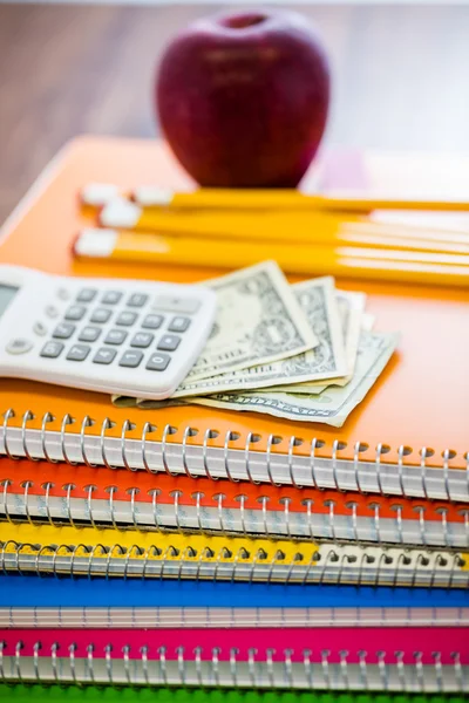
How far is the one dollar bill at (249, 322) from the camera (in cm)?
57.9
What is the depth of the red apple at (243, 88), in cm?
64.1
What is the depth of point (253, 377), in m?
0.553
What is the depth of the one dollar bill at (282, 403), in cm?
54.0
